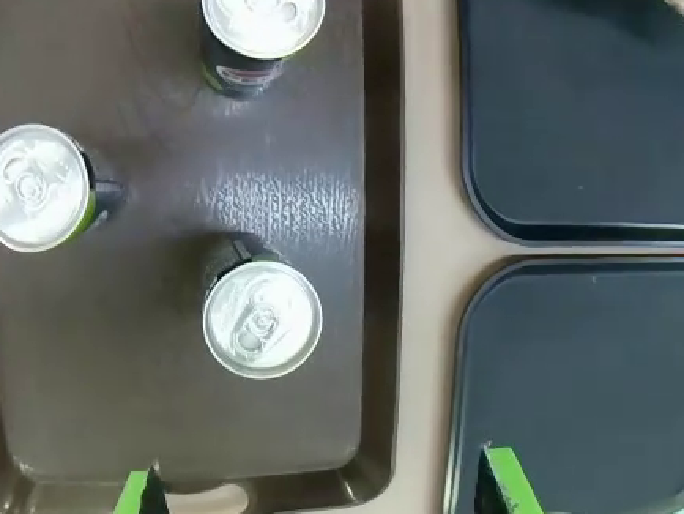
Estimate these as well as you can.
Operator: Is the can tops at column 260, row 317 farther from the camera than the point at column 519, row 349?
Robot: no
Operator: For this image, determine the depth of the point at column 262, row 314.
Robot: Estimated at 9.4 in.
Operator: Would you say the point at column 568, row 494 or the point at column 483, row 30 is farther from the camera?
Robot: I'd go with the point at column 568, row 494.
